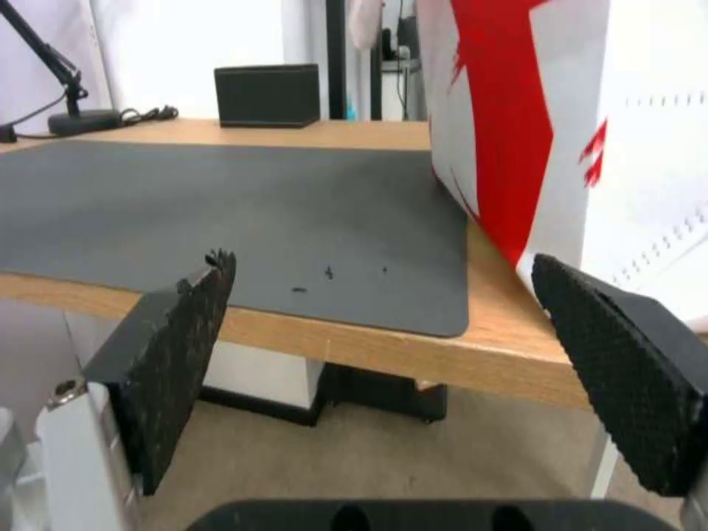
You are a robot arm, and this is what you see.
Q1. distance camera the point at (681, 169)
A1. 186 mm.

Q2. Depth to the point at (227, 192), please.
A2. 432 mm.

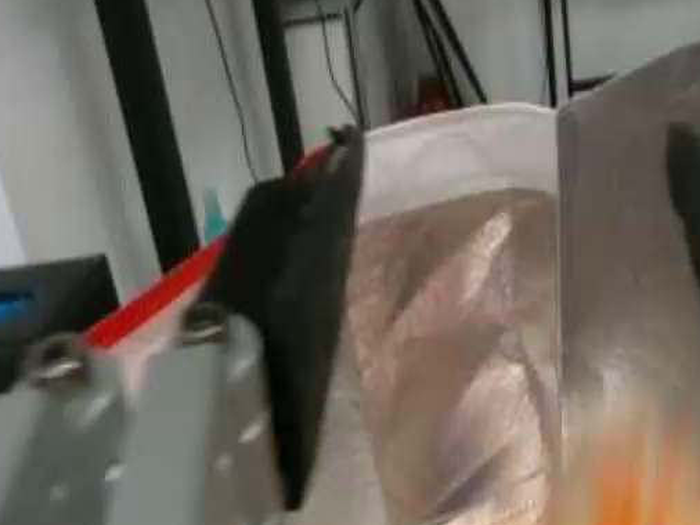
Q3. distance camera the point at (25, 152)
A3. 807 mm.

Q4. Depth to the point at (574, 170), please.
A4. 241 mm.

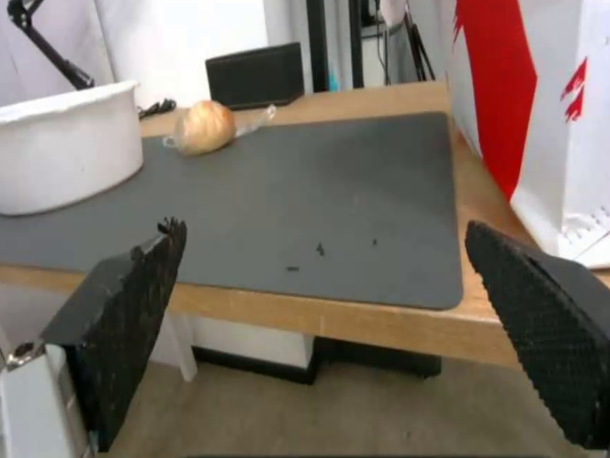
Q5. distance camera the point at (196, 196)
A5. 400 mm.

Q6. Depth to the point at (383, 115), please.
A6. 573 mm.

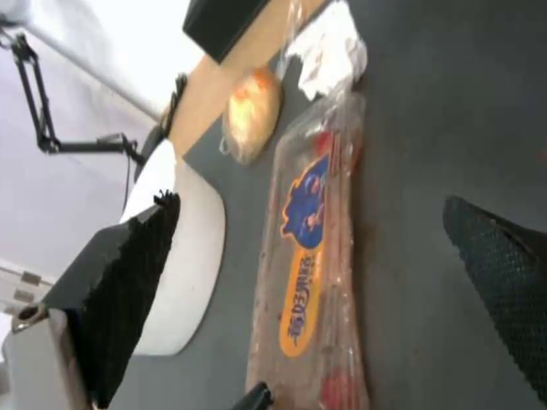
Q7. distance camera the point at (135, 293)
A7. 93 mm.

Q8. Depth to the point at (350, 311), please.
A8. 206 mm.

